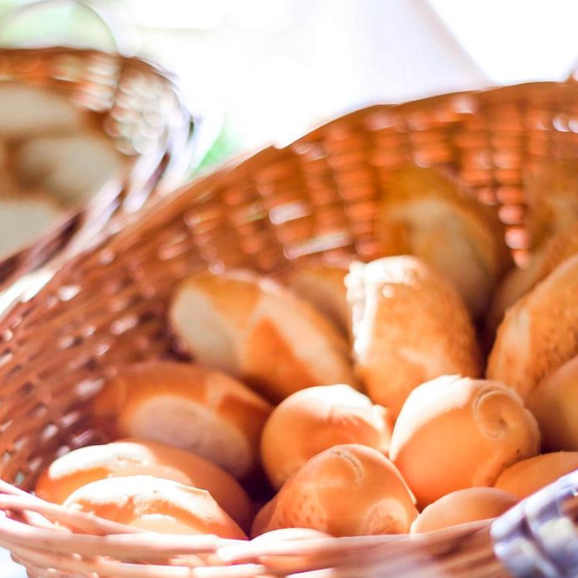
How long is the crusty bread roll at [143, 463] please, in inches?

close to 3 inches

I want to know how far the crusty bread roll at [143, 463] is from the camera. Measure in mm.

604 millimeters, roughly.

